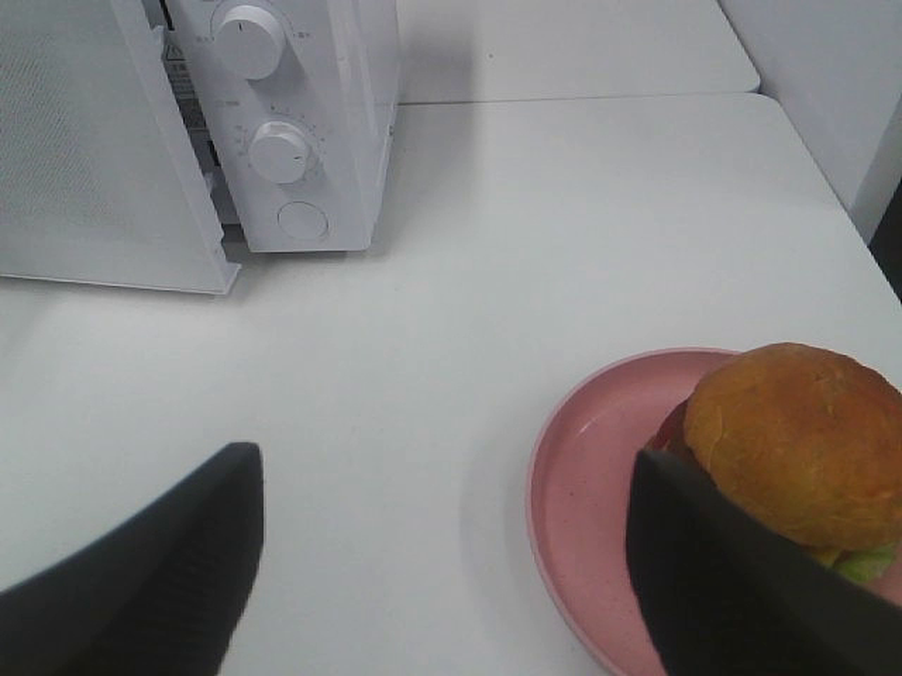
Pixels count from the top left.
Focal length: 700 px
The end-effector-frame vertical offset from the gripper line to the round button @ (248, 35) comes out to 7.5 cm up.
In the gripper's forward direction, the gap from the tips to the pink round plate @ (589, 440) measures 24.1 cm.
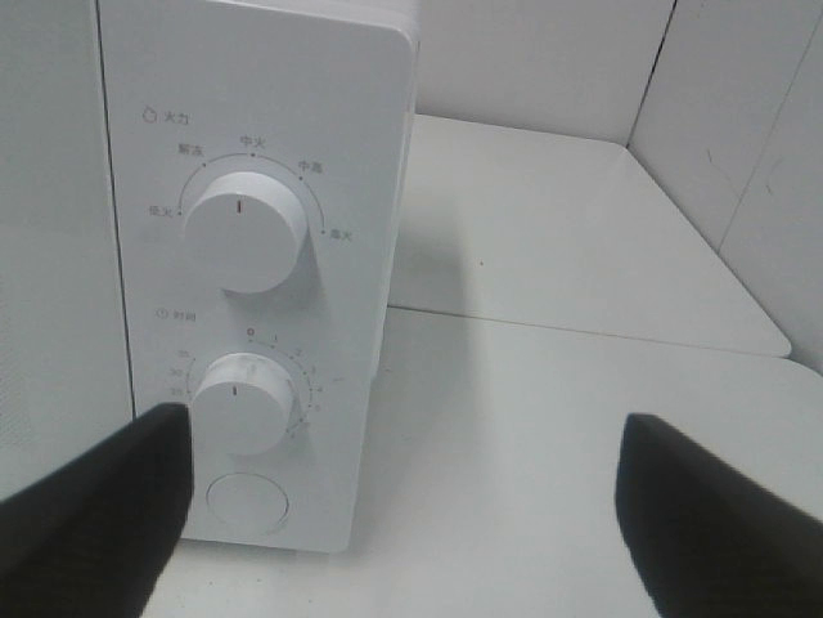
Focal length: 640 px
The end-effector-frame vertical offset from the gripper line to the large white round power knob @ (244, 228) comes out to 1.7 cm up.
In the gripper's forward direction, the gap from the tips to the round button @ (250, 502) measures 12.9 cm.
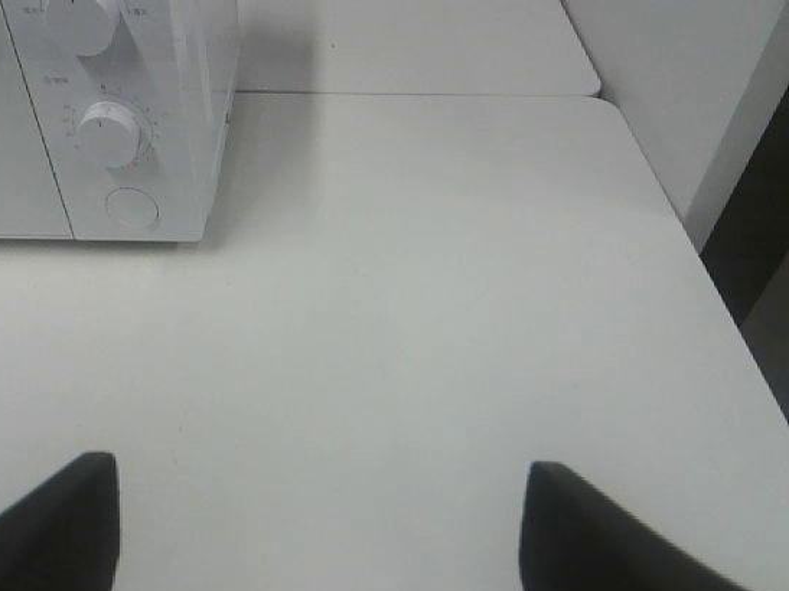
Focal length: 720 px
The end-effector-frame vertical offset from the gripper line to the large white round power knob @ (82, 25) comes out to 8.1 cm up.
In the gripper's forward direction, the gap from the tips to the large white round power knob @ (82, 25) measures 32.4 cm.
